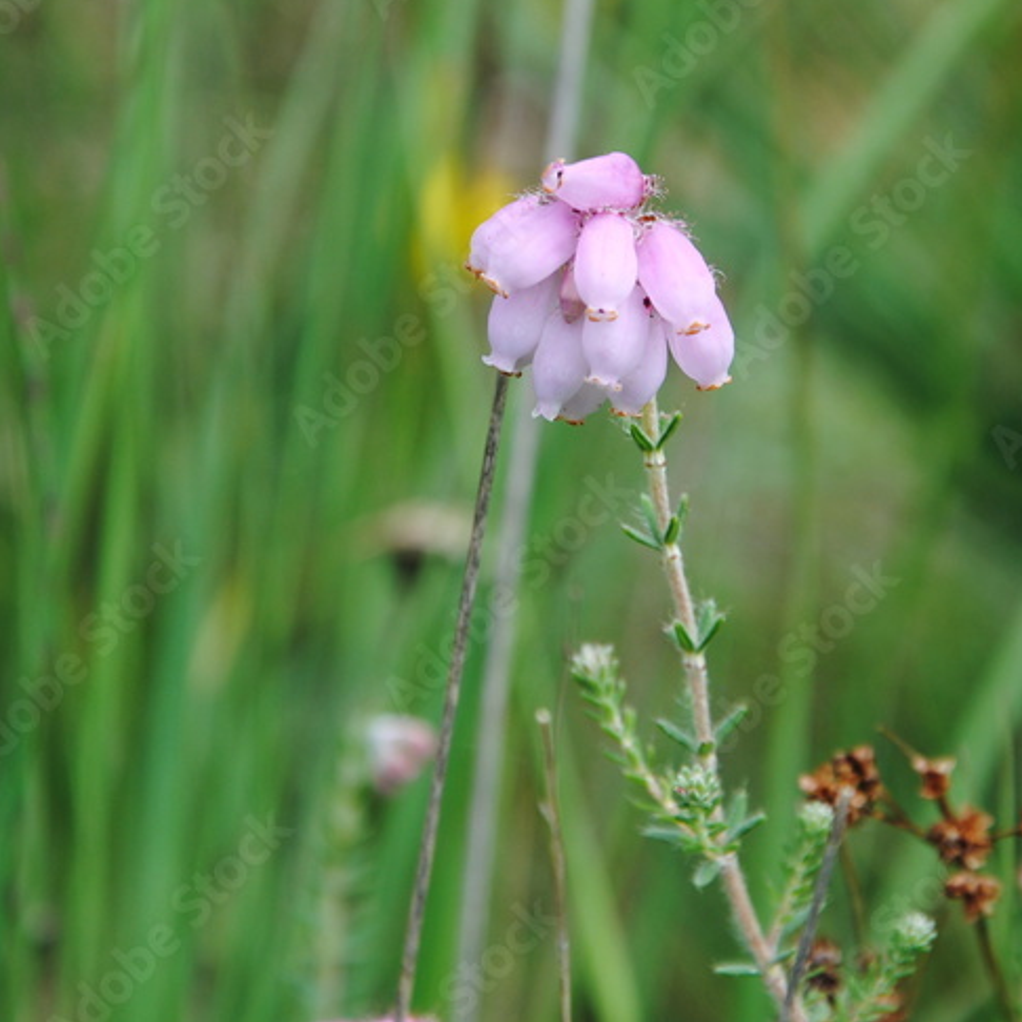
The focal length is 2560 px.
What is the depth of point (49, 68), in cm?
43.5
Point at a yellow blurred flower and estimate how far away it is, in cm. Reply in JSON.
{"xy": [455, 215], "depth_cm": 30.9}
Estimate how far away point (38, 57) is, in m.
0.437
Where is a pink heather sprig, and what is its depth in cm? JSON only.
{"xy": [598, 293], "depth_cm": 17.5}
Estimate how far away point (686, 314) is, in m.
0.177
